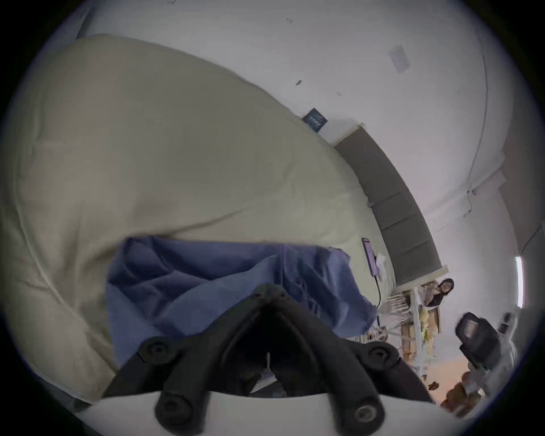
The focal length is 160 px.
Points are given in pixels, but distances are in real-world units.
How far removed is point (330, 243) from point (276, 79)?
99.3 cm

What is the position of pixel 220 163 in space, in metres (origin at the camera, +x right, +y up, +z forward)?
(-0.085, 0.091, 0.244)

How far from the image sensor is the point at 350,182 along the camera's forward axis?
801mm

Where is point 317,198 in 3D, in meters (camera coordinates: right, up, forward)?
(0.125, 0.057, 0.438)

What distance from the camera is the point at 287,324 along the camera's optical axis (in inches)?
2.55

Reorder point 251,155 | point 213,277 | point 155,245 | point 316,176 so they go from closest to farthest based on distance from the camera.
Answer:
point 155,245 → point 213,277 → point 251,155 → point 316,176

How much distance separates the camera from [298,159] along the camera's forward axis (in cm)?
47.9

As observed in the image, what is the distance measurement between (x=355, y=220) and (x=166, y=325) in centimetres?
66.8

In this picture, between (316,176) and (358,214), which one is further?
(358,214)

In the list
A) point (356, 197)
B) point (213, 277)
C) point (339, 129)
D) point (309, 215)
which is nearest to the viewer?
point (213, 277)

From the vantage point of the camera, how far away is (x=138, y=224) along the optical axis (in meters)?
0.125

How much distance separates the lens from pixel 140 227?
125 mm

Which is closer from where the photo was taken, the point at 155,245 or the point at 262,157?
the point at 155,245

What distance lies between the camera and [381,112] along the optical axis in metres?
0.956

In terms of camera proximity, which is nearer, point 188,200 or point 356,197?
point 188,200

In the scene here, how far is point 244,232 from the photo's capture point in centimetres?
21.6

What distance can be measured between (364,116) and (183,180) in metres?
1.434

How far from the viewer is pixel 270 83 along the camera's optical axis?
0.763 metres

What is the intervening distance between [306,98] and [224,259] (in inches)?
45.52

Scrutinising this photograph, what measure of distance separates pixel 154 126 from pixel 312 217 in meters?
0.364

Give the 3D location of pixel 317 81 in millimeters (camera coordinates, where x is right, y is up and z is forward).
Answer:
(291, 893, 768)

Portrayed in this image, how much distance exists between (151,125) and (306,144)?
0.595 metres

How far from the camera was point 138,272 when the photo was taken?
0.103 metres
